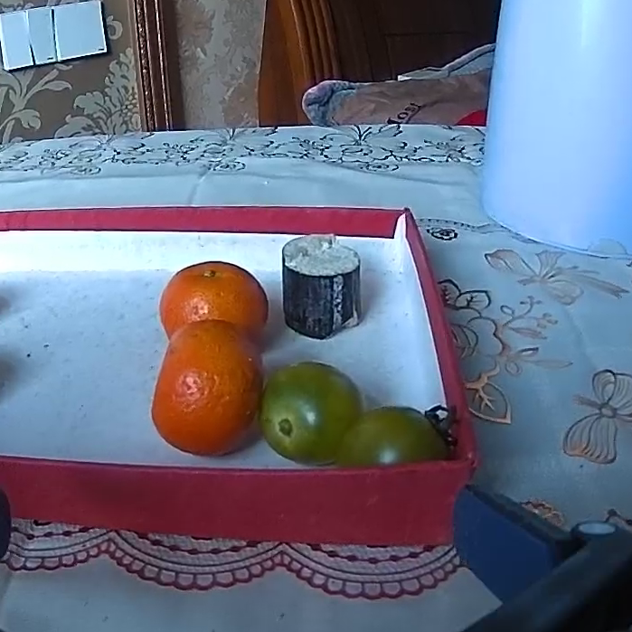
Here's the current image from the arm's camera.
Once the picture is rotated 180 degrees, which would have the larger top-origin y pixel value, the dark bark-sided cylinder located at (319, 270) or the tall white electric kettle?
The tall white electric kettle.
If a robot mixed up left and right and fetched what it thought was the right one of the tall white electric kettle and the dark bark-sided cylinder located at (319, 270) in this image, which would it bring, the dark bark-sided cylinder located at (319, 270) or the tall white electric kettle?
The dark bark-sided cylinder.
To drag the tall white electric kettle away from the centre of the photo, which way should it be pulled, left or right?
Right.
